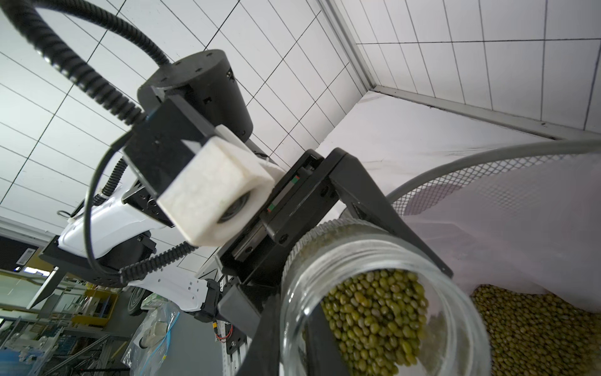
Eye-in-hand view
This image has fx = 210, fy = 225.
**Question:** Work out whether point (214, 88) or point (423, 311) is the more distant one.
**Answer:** point (214, 88)

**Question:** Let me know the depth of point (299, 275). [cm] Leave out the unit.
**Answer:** 8.8

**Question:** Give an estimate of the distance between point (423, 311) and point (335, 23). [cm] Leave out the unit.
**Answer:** 72.1

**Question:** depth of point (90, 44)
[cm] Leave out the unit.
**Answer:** 48.8

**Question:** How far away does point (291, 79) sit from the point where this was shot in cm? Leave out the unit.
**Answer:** 66.9

